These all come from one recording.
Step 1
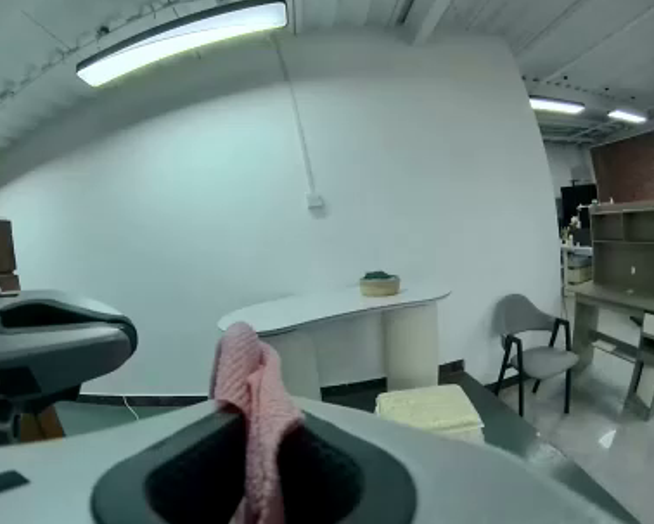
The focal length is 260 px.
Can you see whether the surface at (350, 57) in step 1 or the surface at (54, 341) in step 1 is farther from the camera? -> The surface at (350, 57) in step 1
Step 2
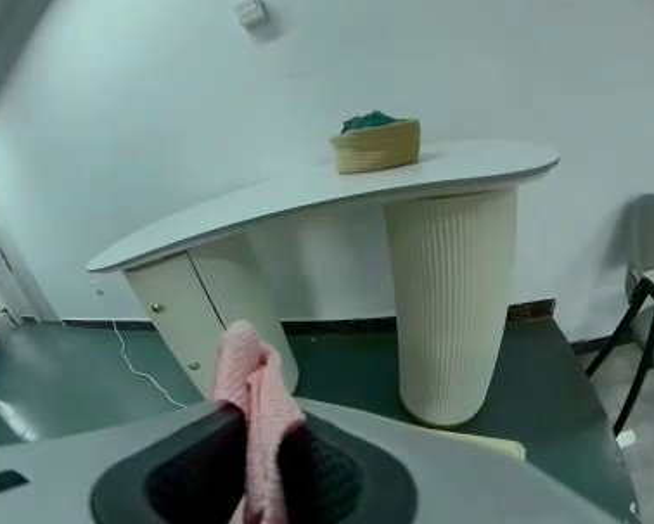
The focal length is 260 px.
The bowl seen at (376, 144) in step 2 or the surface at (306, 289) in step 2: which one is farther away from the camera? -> The surface at (306, 289) in step 2
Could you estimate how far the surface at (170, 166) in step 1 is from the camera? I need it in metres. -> 1.53 m
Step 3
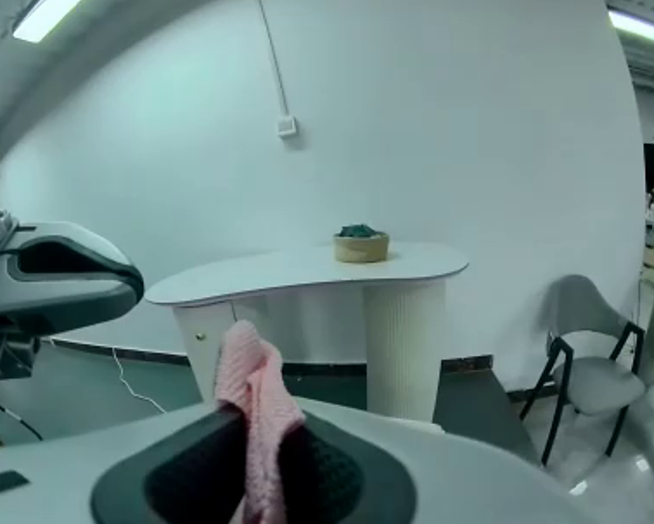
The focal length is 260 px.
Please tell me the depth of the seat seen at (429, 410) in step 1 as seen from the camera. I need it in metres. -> 0.90 m
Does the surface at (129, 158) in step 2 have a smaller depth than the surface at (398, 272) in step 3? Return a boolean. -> False
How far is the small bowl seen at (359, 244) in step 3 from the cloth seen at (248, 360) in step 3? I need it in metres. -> 0.80 m
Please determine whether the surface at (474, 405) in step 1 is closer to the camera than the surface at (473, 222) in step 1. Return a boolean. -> True
